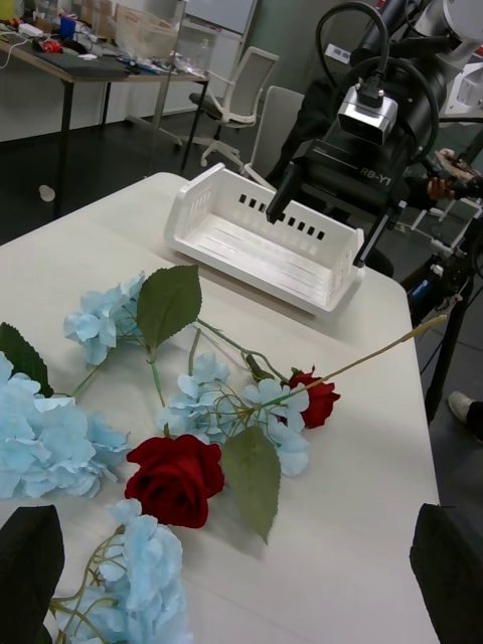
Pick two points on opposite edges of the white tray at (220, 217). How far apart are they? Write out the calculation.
True size ≈ 36.0 cm
Edge pixels: (177, 197), (359, 283)
Size in pixels = √((359 - 177)² + (283 - 197)²) = 201 px
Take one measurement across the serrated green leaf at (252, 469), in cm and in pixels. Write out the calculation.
True size ≈ 9.4 cm
Edge pixels: (239, 433), (272, 522)
Size in pixels = √((272 - 239)² + (522 - 433)²) = 95 px
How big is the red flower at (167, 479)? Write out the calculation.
True size ≈ 8.6 cm
Edge pixels: (132, 478), (223, 483)
Size in pixels = √((223 - 132)² + (483 - 478)²) = 91 px
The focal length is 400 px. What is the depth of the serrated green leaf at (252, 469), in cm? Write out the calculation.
Depth = focal length · true size / size in pixels = 400 · 9.4 / 95 = 39.6 cm
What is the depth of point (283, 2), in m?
4.148
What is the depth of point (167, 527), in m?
0.375
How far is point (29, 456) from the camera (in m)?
0.328
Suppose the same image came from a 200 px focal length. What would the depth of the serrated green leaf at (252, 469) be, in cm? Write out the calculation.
Depth = focal length · true size / size in pixels = 200 · 9.4 / 95 = 19.8 cm
